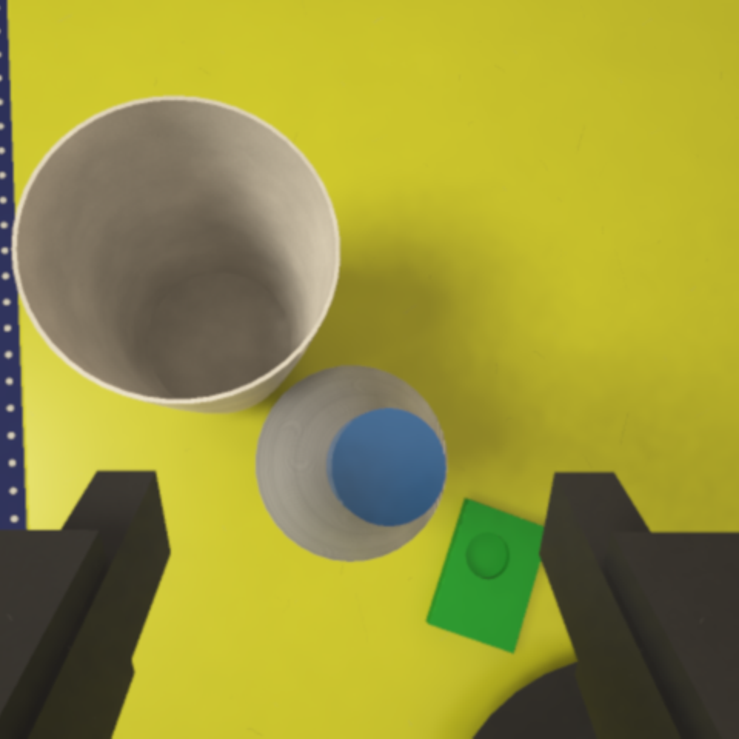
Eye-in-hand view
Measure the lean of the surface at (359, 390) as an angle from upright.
28°.
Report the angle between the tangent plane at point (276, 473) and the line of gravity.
28°.
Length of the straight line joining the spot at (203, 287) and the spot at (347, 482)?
238 millimeters.
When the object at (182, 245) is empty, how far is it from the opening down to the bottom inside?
172 millimeters.
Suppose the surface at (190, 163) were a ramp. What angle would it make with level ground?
88°.
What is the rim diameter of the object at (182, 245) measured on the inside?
97 millimeters.
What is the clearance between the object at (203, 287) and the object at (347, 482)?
5 millimeters.
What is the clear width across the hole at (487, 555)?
27 millimeters.
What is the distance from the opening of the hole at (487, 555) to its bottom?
5 millimeters.
